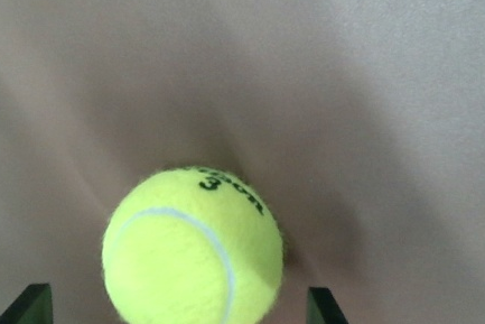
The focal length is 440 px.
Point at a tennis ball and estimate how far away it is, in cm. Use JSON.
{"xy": [193, 239], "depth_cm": 14.2}
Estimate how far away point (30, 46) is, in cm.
19.1
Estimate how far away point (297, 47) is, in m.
0.17
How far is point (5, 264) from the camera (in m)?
0.23
